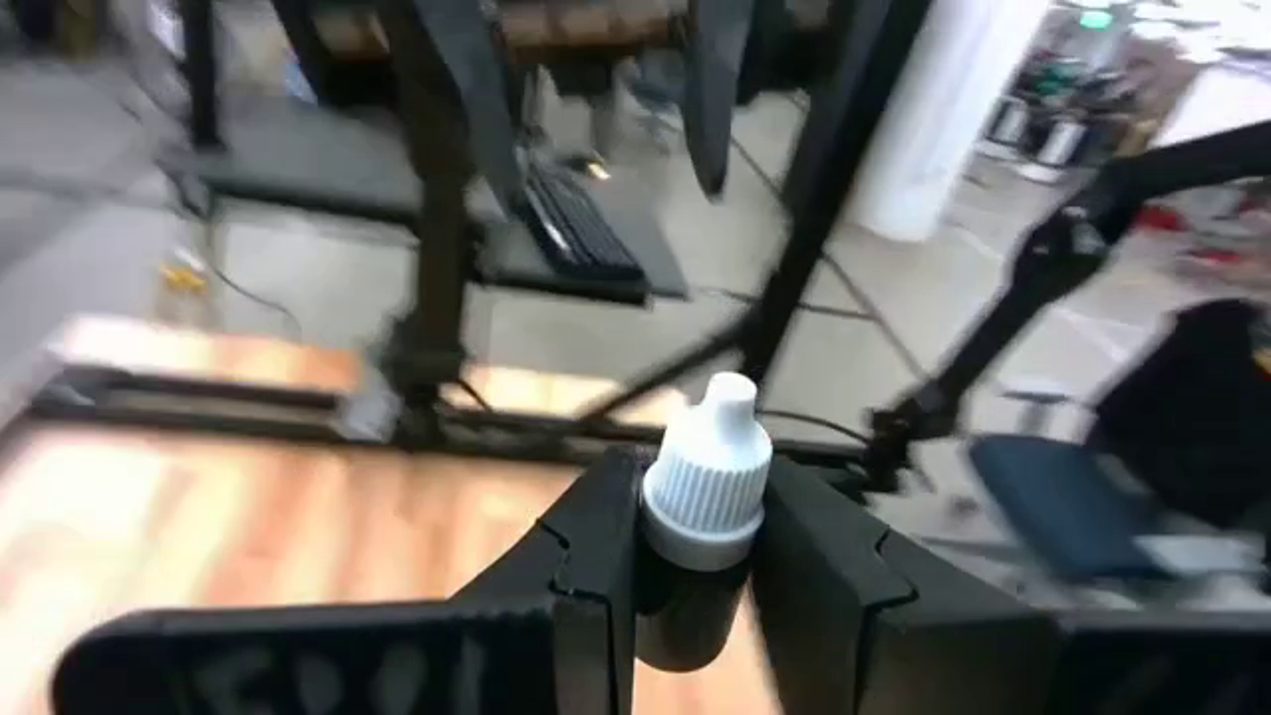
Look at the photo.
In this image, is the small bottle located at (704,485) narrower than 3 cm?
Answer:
Yes
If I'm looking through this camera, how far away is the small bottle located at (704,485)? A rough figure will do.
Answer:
8 cm
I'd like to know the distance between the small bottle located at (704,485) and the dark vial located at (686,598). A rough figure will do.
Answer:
2 cm
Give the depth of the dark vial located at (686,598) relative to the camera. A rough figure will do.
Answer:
9 cm
